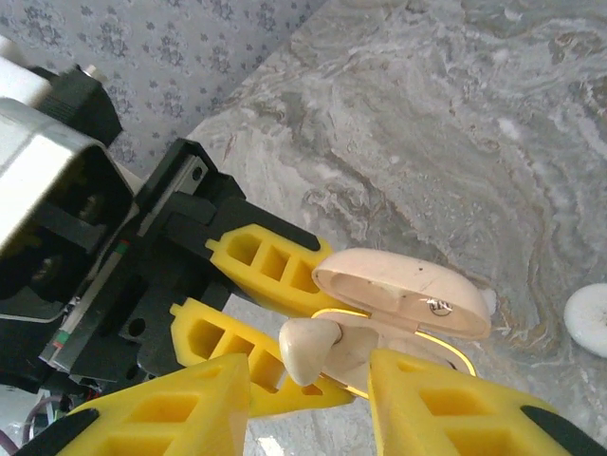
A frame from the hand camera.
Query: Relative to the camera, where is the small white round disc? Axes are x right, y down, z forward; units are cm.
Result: [18.9, 5.2, 24.7]
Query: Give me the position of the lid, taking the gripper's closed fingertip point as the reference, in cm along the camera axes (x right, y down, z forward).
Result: [3.0, -1.9, 0.4]
